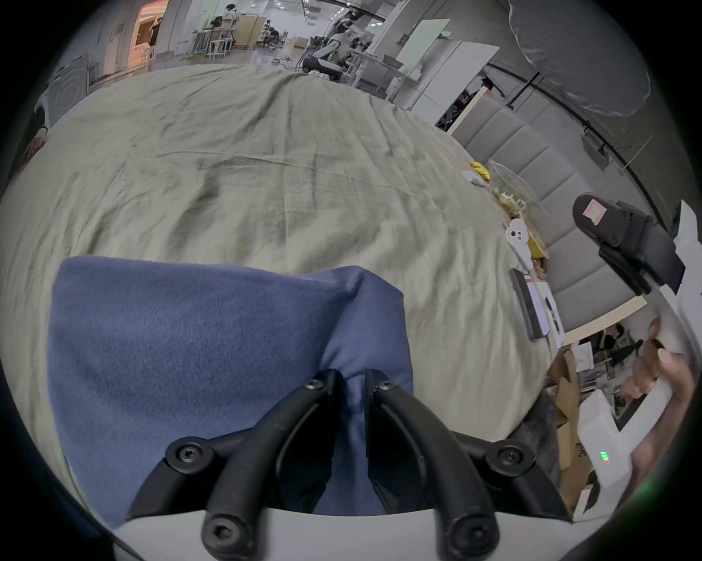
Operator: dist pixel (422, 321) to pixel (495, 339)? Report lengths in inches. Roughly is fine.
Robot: approximately 6 in
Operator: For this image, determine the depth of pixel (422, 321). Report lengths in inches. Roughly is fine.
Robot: approximately 8 in
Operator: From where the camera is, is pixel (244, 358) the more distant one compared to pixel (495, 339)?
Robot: no
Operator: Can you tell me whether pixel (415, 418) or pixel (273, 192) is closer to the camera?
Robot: pixel (415, 418)
